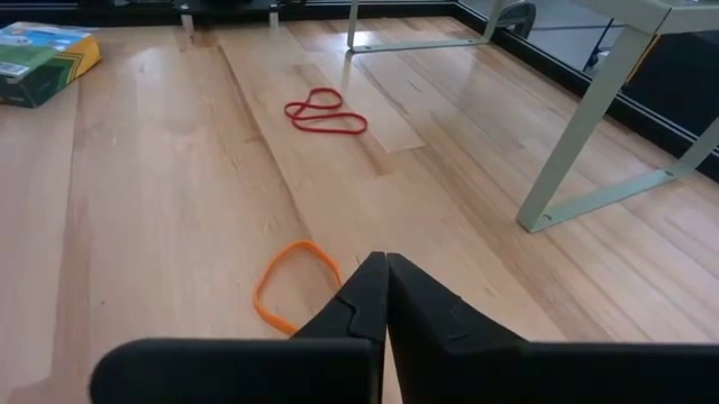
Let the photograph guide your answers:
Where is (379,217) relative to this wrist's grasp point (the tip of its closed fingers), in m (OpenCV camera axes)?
(0.005, -0.010, 0.149)

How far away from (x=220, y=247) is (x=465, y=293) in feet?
0.501

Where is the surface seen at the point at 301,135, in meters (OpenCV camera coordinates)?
(-0.048, -0.061, 0.316)

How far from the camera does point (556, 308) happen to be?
0.222m

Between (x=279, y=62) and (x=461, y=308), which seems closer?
(x=461, y=308)

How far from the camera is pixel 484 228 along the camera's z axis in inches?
10.37

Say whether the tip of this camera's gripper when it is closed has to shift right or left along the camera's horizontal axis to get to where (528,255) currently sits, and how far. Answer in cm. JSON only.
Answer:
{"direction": "right", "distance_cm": 10.8}

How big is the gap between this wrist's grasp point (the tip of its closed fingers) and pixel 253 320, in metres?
0.115

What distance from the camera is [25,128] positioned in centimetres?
27.8

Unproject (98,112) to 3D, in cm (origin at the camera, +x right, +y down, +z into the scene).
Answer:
(-21.7, -7.8, 30.3)

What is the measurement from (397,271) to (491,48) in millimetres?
535

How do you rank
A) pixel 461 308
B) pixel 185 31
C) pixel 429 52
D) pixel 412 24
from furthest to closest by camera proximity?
pixel 412 24
pixel 429 52
pixel 185 31
pixel 461 308

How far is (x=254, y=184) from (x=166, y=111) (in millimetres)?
124

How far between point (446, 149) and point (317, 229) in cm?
15.3

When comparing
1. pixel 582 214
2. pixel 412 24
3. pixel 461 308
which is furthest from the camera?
pixel 412 24

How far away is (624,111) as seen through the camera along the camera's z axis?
0.406 meters

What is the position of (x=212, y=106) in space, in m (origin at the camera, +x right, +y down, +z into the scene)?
(-0.131, -0.091, 0.332)

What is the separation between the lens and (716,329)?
0.739 feet

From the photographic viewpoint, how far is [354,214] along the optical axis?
257mm

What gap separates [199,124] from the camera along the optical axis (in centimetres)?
31.0

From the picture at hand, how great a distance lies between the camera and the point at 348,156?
0.304 m

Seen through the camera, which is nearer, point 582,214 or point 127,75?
point 582,214

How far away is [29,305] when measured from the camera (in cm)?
18.4

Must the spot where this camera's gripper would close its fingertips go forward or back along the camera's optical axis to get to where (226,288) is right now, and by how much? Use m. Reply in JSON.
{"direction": "forward", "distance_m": 0.095}

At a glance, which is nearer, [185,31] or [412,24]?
[185,31]

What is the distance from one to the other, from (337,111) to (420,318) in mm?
306

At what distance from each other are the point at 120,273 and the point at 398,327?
18.5 cm
